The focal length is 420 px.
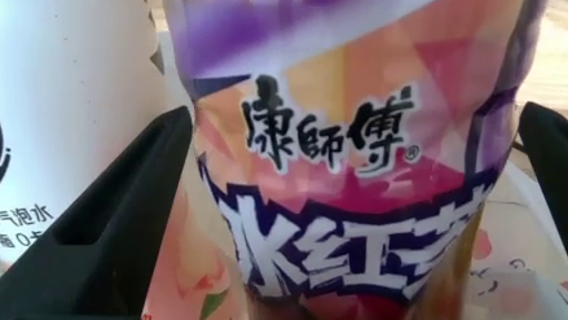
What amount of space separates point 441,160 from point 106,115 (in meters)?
0.078

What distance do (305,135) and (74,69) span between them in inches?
2.49

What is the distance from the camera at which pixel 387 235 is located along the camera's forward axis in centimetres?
6.4

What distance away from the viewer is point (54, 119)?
0.095 m

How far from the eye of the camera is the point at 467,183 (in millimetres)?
62

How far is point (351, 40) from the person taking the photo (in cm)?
4.9

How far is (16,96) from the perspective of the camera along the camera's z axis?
90 mm

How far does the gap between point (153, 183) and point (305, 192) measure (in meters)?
0.048

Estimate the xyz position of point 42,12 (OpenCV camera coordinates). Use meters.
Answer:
(-0.048, -0.030, 0.087)

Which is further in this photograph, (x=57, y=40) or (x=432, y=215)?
(x=57, y=40)

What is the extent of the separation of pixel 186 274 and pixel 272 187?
0.282ft

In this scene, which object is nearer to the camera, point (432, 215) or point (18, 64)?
point (432, 215)

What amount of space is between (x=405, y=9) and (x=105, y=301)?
0.067 metres

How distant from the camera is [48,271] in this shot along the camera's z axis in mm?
72

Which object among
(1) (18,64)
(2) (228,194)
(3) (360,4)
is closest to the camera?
(3) (360,4)

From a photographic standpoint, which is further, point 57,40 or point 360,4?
point 57,40

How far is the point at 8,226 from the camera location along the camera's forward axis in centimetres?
10.5

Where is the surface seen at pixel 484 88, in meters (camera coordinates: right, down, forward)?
(0.027, -0.010, 0.054)

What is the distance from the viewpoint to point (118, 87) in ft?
0.338

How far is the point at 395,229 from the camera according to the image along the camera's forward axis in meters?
0.064

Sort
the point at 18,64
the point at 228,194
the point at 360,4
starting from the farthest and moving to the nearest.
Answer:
the point at 18,64 → the point at 228,194 → the point at 360,4

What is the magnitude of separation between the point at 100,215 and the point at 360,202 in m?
0.054

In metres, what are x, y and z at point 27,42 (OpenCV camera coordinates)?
(-0.051, -0.024, 0.087)
